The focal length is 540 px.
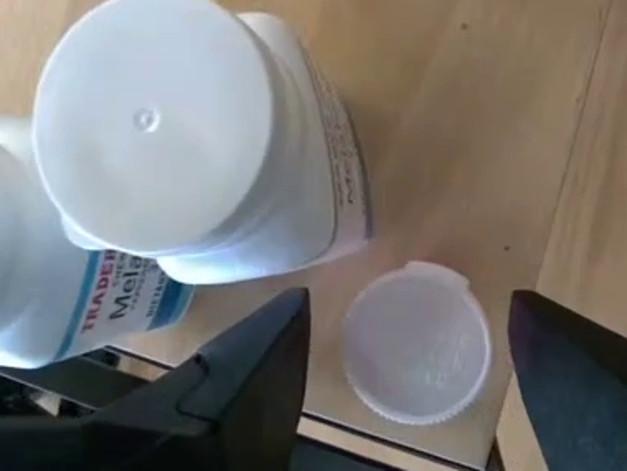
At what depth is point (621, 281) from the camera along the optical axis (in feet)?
0.885

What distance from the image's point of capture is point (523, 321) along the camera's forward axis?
0.311 feet

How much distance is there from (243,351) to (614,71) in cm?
27.8

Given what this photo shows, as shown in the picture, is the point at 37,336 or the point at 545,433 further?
the point at 37,336

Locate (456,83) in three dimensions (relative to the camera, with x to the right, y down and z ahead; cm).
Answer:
(4.1, -4.4, 15.0)

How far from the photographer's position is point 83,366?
145 mm

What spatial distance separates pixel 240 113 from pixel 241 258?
0.085 feet

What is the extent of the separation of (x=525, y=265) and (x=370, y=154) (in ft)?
0.179

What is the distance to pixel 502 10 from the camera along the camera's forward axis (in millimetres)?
146

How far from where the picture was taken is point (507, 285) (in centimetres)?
14.6

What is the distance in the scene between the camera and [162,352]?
0.172m

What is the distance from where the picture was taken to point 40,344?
11.5 centimetres

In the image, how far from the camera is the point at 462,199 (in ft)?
0.490

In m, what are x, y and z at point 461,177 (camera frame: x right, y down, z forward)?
(0.042, -0.017, 0.149)

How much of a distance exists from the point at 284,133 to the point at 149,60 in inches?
0.87

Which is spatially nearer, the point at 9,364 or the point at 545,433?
the point at 545,433

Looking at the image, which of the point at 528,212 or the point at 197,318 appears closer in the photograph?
the point at 528,212
